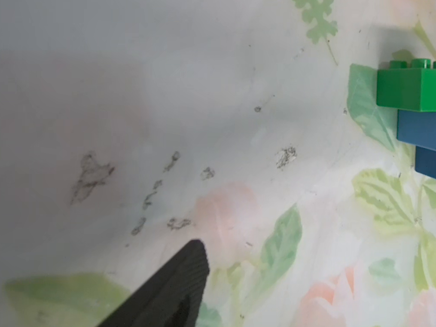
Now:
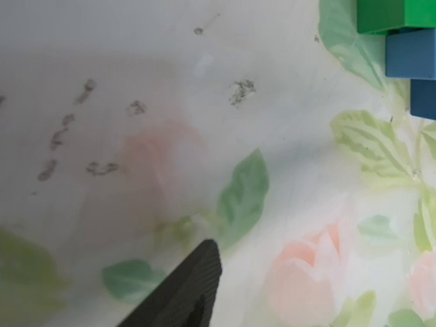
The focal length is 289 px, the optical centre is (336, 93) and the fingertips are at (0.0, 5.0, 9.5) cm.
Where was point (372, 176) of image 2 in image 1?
[383, 224]
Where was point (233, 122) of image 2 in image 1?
[278, 182]
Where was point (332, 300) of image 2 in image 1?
out of view
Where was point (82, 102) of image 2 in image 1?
[169, 170]
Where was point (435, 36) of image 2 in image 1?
out of view
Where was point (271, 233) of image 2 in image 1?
[300, 275]
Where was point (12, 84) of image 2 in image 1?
[122, 157]
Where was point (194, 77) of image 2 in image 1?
[252, 146]
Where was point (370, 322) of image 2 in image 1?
out of view
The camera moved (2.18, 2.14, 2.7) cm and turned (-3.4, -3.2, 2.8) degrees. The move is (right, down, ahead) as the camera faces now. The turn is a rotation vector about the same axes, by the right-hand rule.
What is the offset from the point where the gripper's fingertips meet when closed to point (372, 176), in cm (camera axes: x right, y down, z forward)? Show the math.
Match in image 1: (383, 224)
Lens distortion: small
Corrected for the turn = (383, 224) rotated by (3.4, 3.2, -2.8) degrees = (404, 202)
Disparity in x = 404 - 372 = 32 px
Pixels from centre = 404 - 336 = 68 px
Depth = (focal length × move right - pixels from centre × move ahead) / disparity = (289 × 2.18 - 68 × 2.7) / 32 = (630.02 - 183.6) / 32 = 446.42 / 32 = 14.0 cm
Right of the camera ≈ 1.8 cm
Down from the camera ≈ 3.7 cm
Offset = (right, down, depth) - fingertips = (1.8, 3.7, 14.0) - (0.0, 5.0, 9.5) = (1.8, -1.3, 4.5) cm
Would the fingertips close on that exact spot? no
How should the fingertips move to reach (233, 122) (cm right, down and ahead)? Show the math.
Match in image 1: (278, 182)
Lens distortion: small
Corrected for the turn = (278, 182) rotated by (3.4, 3.2, -2.8) degrees = (299, 165)
Disparity in x = 299 - 233 = 66 px
Pixels from centre = 299 - 336 = -37 px
Depth = (focal length × move right - pixels from centre × move ahead) / disparity = (289 × 2.18 - (-37) × 2.7) / 66 = (630.02 - (-99.9)) / 66 = 729.92 / 66 = 11.1 cm
Right of the camera = (x - centre x) × depth / focal length = (233 - 336) × 11.1 / 289 = -4.0 cm
Down from the camera = (y - centre y) × depth / focal length = (122 - 93) × 11.1 / 289 = 1.1 cm
Offset = (right, down, depth) - fingertips = (-4.0, 1.1, 11.1) - (0.0, 5.0, 9.5) = (-4.0, -3.9, 1.6) cm
Would the fingertips close on that exact spot? no
